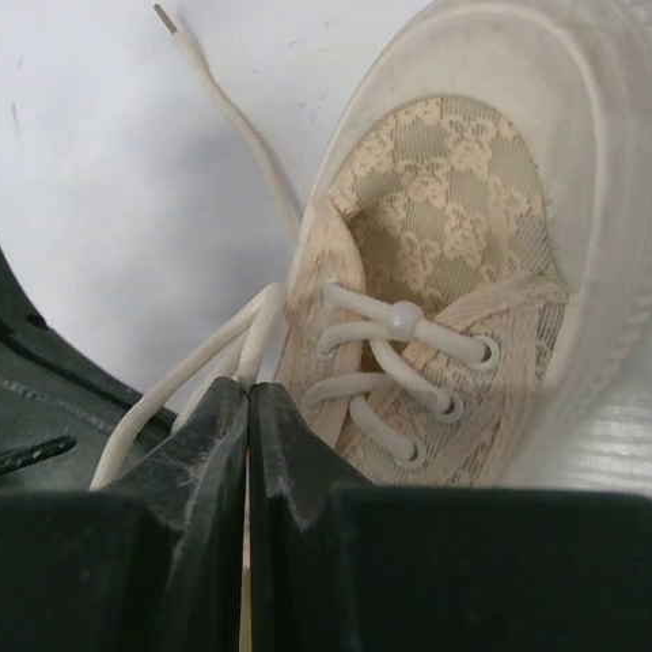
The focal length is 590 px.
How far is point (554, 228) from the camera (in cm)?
12.5
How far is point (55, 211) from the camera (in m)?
0.40
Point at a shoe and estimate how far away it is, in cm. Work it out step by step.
Pixel: (493, 227)
Edge pixels: (327, 150), (625, 354)
Apparent size = sqrt((625 - 327)^2 + (354 - 150)^2) = 361 px
True size ≈ 9.5 cm
Depth = focal length * true size / apparent size = 590 * 9.5 / 361 = 15.5 cm
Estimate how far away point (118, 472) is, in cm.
14.2
